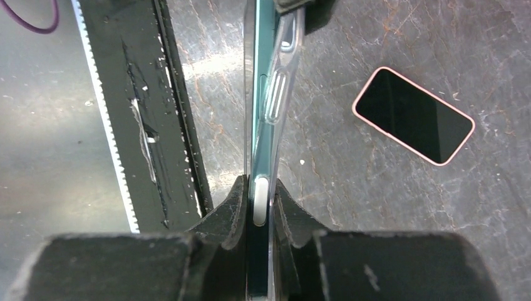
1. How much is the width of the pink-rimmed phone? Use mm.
76 mm
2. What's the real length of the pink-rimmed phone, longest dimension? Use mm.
154 mm
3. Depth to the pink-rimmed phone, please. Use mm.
363 mm
